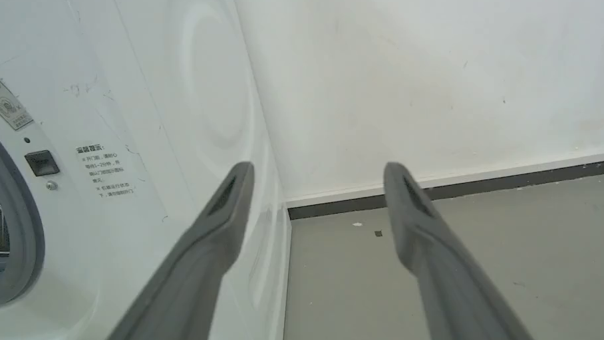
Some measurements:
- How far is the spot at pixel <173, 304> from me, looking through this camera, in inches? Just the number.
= 2.6
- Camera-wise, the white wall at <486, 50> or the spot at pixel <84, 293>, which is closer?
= spot at pixel <84, 293>
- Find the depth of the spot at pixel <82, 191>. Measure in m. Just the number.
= 0.272
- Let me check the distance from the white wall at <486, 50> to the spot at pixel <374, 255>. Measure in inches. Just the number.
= 20.6
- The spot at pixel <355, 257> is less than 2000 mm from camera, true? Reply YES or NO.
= YES
